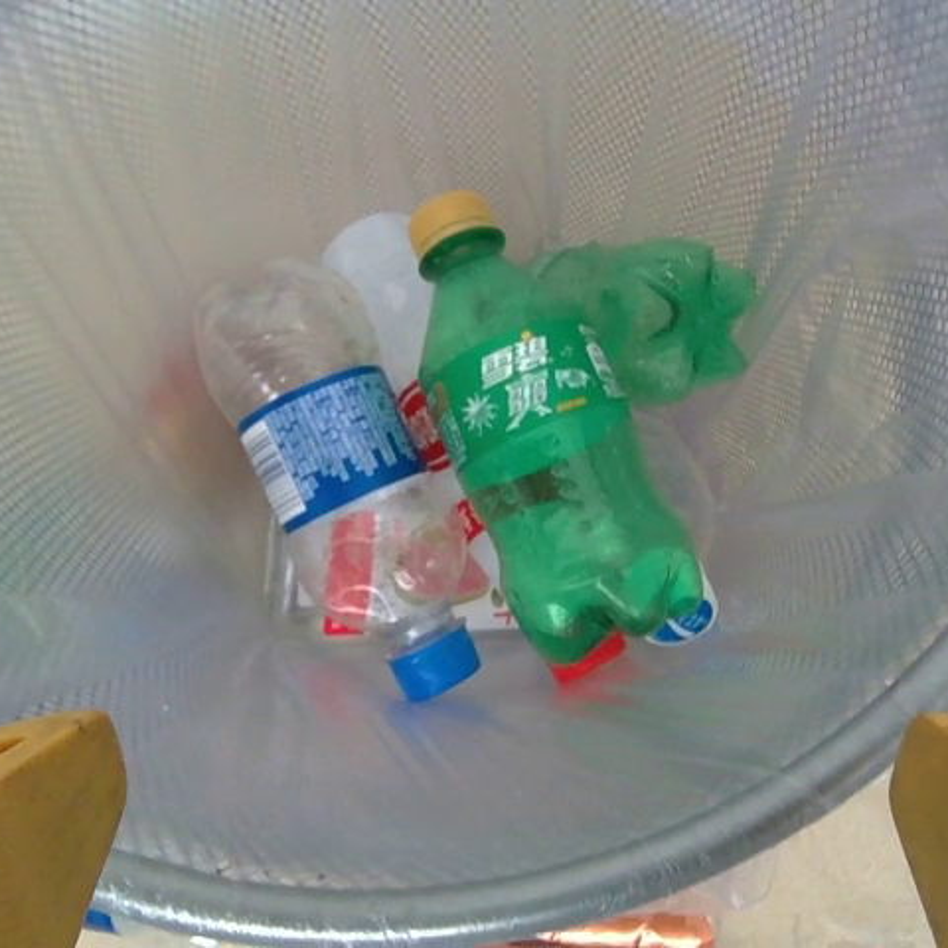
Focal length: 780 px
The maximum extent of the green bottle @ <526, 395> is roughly 6.1 inches.
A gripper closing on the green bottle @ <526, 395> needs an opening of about 2.2 inches.
